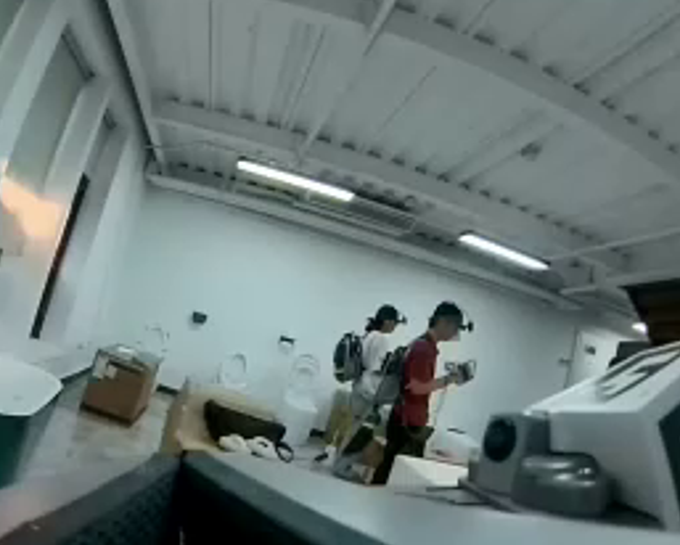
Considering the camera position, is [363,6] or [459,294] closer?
[363,6]

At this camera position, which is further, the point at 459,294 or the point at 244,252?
the point at 459,294

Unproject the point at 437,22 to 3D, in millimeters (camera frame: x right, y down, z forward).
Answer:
(559, -1219, 1919)

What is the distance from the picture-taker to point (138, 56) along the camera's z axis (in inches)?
85.78

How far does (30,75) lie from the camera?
4.266ft

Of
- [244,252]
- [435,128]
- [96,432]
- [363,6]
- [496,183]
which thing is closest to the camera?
[363,6]

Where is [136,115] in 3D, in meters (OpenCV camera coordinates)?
(-1.612, -1.358, 2.891)

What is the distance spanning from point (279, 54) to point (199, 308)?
2.506 m

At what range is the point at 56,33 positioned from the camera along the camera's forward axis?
55.19 inches

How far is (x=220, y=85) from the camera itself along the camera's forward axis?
2695 mm

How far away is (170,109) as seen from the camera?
9.513 ft

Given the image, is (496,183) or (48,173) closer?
(48,173)

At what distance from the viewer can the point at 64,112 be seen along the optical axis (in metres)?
1.968

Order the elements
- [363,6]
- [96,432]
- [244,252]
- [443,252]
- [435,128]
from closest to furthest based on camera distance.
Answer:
[363,6]
[96,432]
[435,128]
[244,252]
[443,252]

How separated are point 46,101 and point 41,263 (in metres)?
0.995

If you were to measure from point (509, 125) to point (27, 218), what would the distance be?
3129mm

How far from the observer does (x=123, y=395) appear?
8.417 ft

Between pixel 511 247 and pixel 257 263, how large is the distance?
246.5cm

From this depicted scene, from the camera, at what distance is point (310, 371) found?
4114 millimetres

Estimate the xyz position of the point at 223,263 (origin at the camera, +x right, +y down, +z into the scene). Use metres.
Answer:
(-1.147, -0.095, 3.908)

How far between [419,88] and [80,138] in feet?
7.126

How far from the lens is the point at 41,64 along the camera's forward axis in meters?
1.359

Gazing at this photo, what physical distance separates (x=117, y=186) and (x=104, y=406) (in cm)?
181.5
